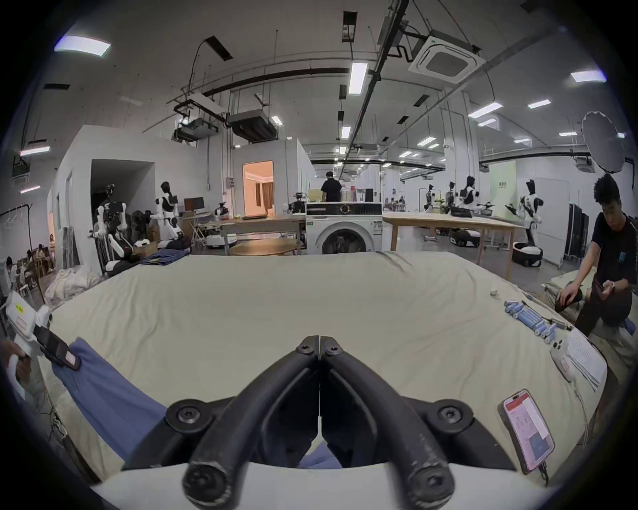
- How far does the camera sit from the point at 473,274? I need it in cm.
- 63.3 cm
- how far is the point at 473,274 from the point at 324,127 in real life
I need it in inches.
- 358.8 in
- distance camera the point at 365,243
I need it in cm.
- 143.4 cm
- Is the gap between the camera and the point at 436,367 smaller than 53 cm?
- yes
